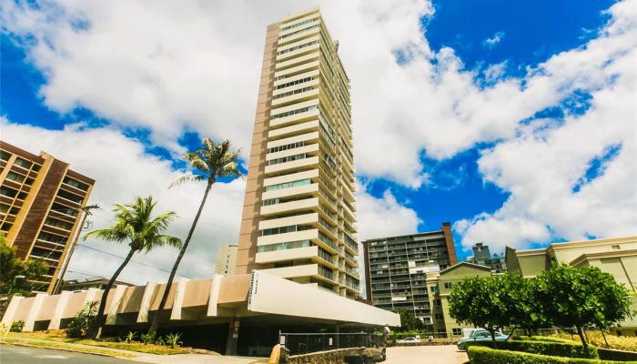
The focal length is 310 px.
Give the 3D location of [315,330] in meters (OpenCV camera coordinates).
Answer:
(-0.41, 19.32, 40.81)

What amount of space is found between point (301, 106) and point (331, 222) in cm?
2131

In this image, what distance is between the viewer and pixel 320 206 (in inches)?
2110

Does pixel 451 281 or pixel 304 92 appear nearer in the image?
pixel 304 92

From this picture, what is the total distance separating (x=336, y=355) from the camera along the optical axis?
24.8 m

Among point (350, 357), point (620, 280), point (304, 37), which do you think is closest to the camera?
point (350, 357)

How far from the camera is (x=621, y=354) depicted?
771 inches

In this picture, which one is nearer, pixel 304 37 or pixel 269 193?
pixel 269 193

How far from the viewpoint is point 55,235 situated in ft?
221

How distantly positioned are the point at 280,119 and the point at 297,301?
35.2m

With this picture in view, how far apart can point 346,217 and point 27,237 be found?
206 feet

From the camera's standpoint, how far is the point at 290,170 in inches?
2060

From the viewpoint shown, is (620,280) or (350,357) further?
(620,280)

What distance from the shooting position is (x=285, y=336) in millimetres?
21172

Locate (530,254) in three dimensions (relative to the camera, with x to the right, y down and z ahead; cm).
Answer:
(3627, 1235, 5366)

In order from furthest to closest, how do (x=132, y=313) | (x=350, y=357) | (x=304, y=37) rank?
(x=304, y=37)
(x=132, y=313)
(x=350, y=357)

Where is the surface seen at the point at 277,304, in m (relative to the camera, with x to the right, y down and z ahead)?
(-3.52, 10.40, 26.70)

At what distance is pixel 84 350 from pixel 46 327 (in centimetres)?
2334

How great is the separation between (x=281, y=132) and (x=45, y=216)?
53.8 m

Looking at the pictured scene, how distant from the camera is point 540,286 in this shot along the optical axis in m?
21.0

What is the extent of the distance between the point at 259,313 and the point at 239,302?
197cm

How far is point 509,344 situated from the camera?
2602 cm

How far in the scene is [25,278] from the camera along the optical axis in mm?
47062
